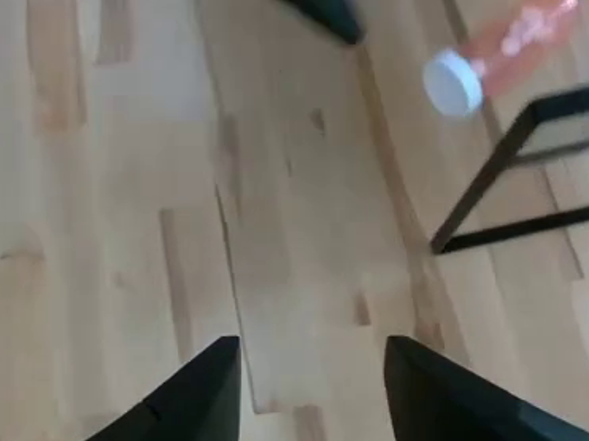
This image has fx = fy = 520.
the small white cap at (454, 89) width estimate ... 0.026 m.
the small white cap at (454, 89) observed depth ... 0.200 m.
